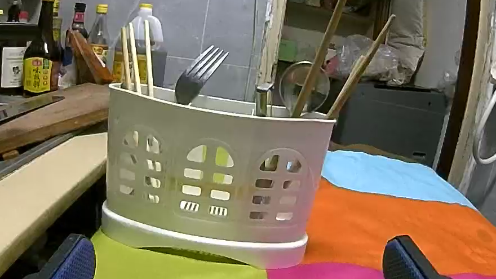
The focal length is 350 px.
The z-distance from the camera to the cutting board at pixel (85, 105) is 55.4 centimeters.
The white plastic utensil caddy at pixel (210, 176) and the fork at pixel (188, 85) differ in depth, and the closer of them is the white plastic utensil caddy.
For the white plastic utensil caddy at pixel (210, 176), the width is 17.2 centimeters.
